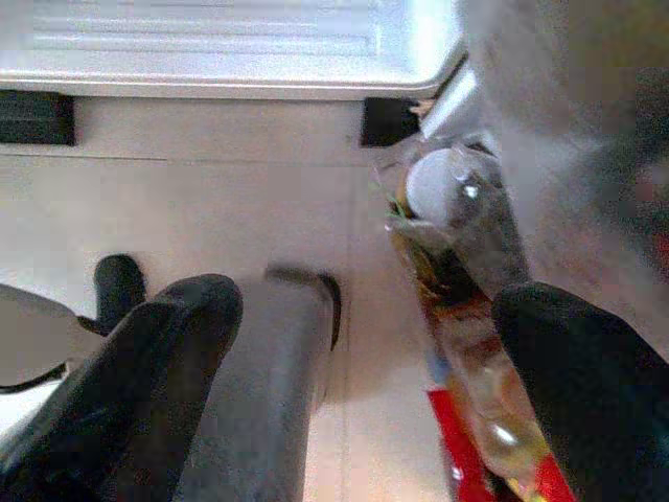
[request] What's the depth to point (185,260)? Answer in a sentence.
[reply] Its depth is about 61.3 cm.
[request] How far does point (222,265) lie from the point of view of this shot? Answer in a sentence.
[reply] Point (222,265) sits about 61.1 cm away.
[request] need distance point (185,260) to point (281,61)
Answer in a sentence.
[reply] My estimate is 30.7 cm.
[request] Point (111,229) from point (115,339), distance? Tell me briefly.
[reply] Looks like 61.6 cm.
